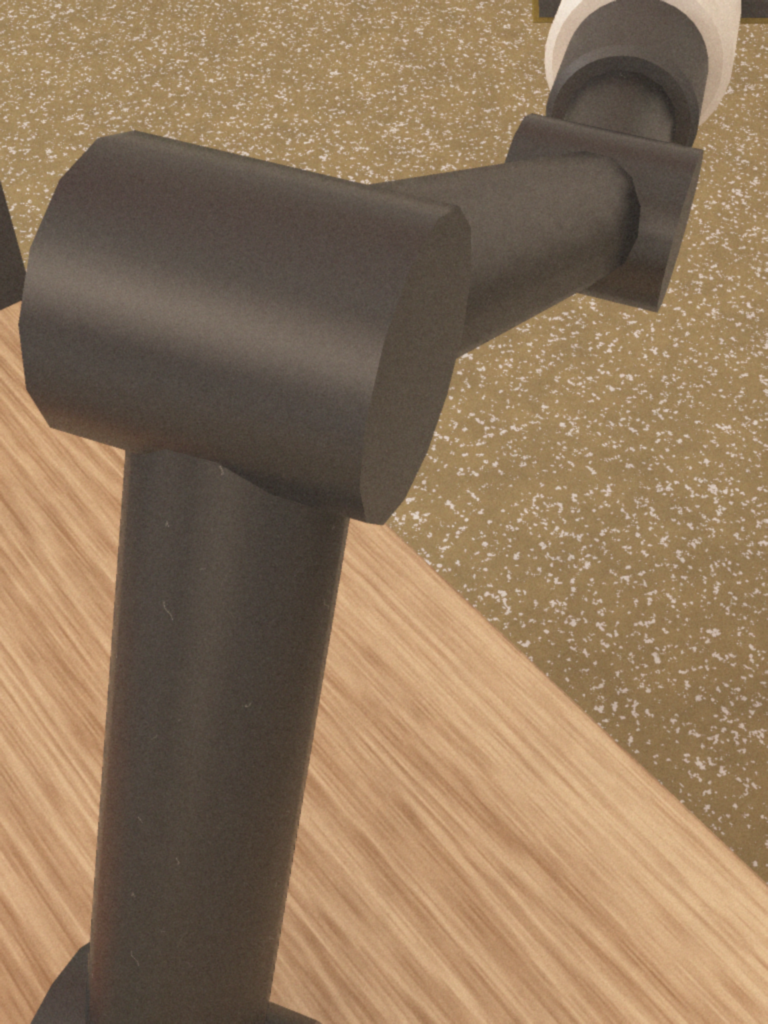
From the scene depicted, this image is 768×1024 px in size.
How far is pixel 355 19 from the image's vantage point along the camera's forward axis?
214.0 centimetres

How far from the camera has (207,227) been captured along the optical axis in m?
0.193

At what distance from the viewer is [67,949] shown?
42.0 cm

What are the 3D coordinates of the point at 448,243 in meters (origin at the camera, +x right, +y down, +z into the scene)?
(0.011, -0.045, 0.204)

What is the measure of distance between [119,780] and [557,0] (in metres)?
0.457

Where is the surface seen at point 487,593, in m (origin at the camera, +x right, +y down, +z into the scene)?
(0.115, 0.091, 1.341)

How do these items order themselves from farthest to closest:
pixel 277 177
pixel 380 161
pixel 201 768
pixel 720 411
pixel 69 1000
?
pixel 380 161 > pixel 720 411 > pixel 69 1000 > pixel 201 768 > pixel 277 177

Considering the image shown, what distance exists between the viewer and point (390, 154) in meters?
1.877

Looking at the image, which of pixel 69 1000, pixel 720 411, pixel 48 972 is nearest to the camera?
pixel 69 1000

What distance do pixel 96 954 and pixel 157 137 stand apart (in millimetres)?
177

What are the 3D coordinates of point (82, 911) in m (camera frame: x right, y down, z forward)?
(-0.107, 0.142, 0.429)

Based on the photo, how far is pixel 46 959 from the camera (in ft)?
1.371

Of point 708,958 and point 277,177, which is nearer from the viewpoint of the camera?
point 277,177

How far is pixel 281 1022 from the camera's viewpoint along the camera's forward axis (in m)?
0.299

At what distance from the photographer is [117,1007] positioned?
269mm

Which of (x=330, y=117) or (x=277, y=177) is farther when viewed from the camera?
(x=330, y=117)

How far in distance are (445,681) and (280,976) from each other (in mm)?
133

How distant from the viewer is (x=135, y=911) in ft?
0.836

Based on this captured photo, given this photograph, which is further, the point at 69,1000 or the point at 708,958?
the point at 708,958

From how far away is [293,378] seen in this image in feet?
0.617

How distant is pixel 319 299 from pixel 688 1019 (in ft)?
1.052

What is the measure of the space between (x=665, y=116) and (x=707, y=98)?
7.4cm

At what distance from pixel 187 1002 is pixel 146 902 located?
29 mm
